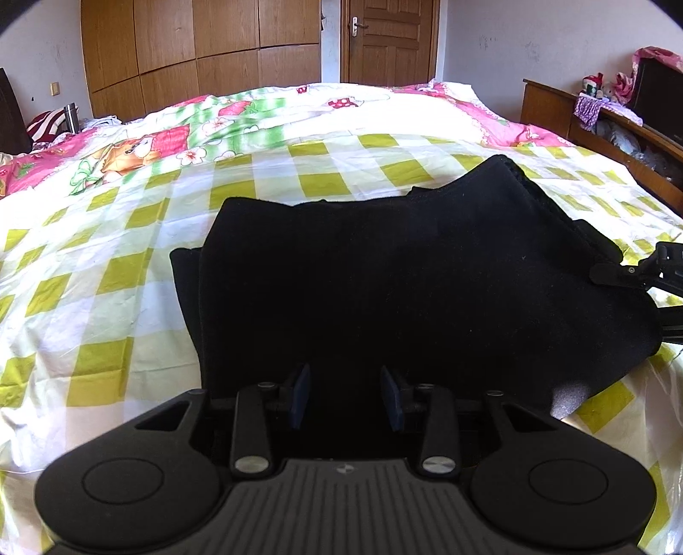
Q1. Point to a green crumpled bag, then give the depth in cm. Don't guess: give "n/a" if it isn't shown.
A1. n/a

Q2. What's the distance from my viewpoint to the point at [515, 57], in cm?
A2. approx. 150.9 cm

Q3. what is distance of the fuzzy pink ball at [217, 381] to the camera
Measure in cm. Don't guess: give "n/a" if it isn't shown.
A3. n/a

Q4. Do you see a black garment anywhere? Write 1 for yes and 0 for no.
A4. 1

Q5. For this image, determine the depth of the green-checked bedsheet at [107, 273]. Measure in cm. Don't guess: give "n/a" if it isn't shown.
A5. approx. 24.1 cm

